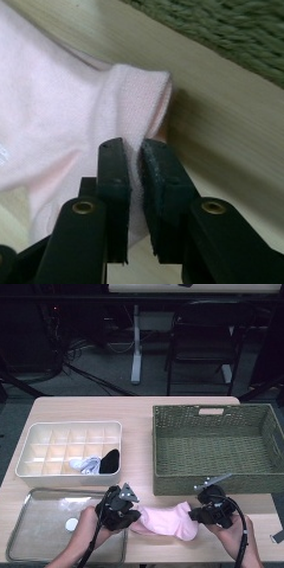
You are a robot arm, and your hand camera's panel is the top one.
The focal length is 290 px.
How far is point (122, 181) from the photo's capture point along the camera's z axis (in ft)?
0.250

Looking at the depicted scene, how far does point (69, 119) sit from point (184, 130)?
61mm

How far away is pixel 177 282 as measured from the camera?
0.466 ft

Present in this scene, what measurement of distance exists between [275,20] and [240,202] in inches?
3.22

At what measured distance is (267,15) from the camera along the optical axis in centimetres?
11.2

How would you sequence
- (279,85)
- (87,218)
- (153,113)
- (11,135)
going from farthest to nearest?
1. (279,85)
2. (11,135)
3. (153,113)
4. (87,218)

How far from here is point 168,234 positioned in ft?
0.258

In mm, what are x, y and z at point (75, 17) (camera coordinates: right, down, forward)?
(-40, -75, 170)

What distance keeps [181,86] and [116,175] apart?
0.092 meters

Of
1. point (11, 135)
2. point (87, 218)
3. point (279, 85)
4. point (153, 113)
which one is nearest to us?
point (87, 218)

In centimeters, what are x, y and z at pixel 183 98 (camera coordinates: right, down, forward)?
(2.1, -2.3, 15.6)

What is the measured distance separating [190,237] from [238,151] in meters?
0.086

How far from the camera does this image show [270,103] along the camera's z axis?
152 millimetres

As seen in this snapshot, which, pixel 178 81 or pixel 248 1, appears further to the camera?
pixel 178 81

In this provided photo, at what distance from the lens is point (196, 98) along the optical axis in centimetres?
15.6

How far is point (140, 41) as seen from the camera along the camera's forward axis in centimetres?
16.3

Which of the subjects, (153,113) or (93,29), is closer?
(153,113)

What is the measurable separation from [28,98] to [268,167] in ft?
0.398

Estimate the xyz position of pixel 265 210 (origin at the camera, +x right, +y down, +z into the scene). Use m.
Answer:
(0.058, 0.033, 0.144)

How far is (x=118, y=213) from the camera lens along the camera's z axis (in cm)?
7.6

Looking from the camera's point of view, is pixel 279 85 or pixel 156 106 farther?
pixel 279 85

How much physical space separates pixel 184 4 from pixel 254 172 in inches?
3.40

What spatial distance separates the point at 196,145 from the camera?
0.152 meters
